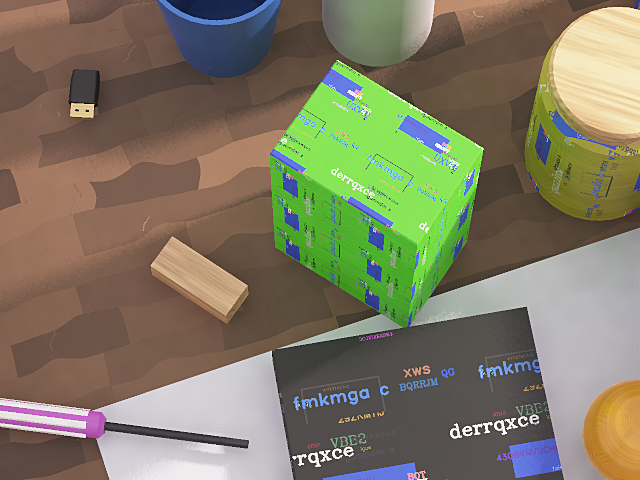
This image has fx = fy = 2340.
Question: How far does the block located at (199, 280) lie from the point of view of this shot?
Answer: 137cm.

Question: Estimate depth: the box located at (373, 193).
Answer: 124cm.

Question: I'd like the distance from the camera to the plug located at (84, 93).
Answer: 142cm.

